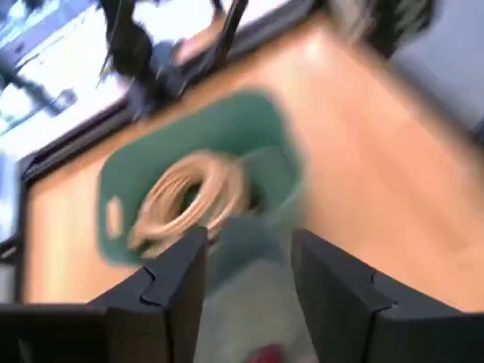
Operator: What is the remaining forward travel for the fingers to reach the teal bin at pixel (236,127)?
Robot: Roughly 38.8 cm.
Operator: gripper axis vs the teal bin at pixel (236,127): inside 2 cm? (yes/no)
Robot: No
